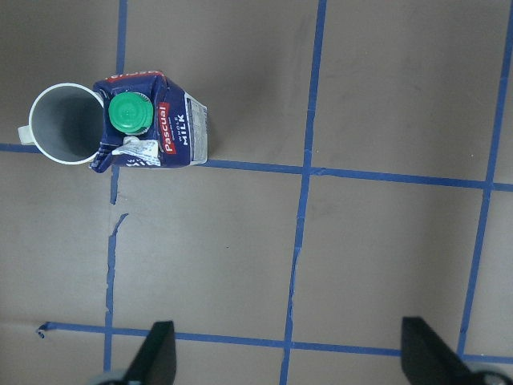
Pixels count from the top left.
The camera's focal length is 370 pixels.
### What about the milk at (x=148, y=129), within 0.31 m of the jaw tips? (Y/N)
Y.

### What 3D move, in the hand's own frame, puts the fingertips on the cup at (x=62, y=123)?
0.238 m to the left / 0.112 m up / 0.276 m forward.

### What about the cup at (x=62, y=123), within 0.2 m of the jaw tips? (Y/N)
N.

